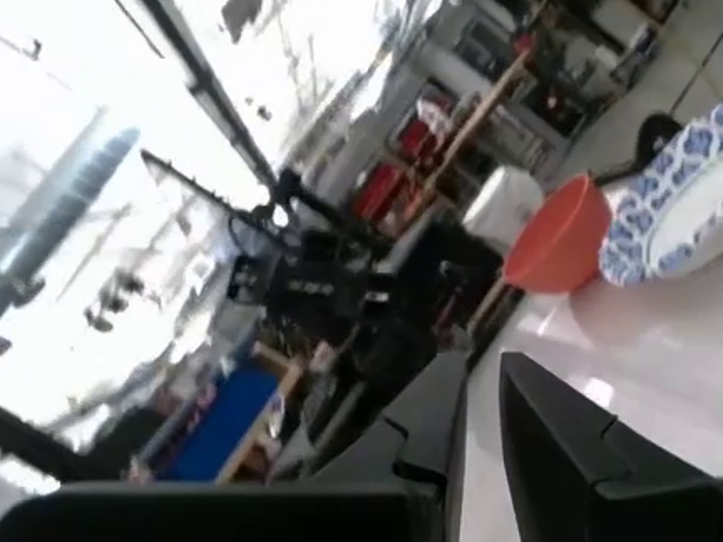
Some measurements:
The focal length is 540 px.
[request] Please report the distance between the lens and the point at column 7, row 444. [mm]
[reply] I'd estimate 773 mm.
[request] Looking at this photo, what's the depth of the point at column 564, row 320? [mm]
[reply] Close to 544 mm.
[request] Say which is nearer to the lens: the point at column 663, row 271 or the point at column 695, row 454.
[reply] The point at column 695, row 454 is in front.
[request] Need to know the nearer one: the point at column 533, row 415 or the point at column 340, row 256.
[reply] I'd say the point at column 533, row 415.
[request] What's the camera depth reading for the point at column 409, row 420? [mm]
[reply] About 73 mm from the camera.
